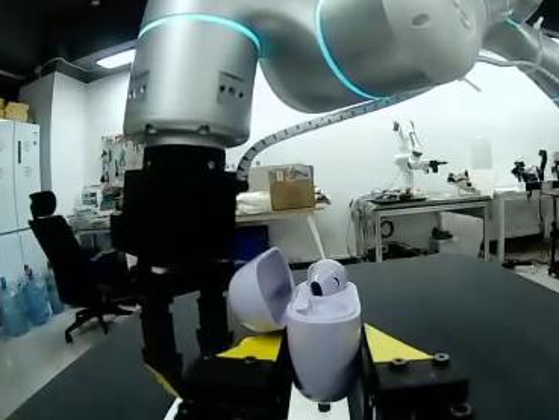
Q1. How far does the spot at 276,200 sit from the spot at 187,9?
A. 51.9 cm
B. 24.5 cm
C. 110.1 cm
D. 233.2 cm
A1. D. 233.2 cm

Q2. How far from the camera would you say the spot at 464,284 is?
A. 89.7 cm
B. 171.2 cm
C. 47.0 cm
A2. C. 47.0 cm

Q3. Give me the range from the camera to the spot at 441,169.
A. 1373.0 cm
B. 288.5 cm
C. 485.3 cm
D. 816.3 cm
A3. B. 288.5 cm

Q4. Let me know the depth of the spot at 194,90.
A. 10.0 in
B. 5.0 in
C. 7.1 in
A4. C. 7.1 in

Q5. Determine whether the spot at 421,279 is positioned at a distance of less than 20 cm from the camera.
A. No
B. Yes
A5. A. No

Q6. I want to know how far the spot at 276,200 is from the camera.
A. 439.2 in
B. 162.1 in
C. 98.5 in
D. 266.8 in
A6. C. 98.5 in

